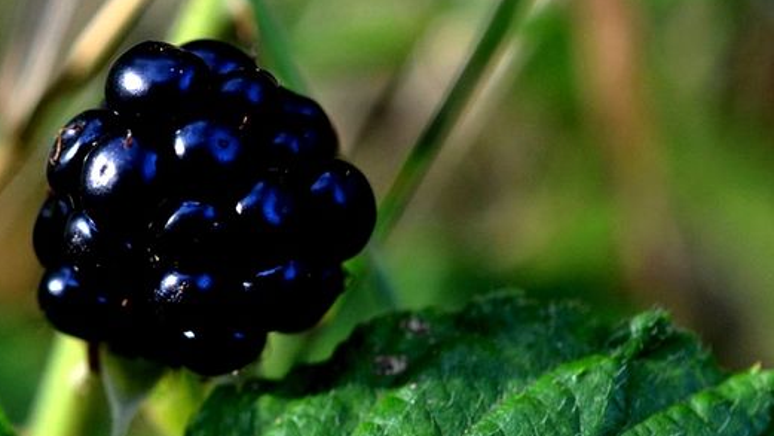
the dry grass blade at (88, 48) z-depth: 14.0 centimetres
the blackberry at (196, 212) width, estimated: 1.7 centimetres
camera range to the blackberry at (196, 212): 10.1 centimetres
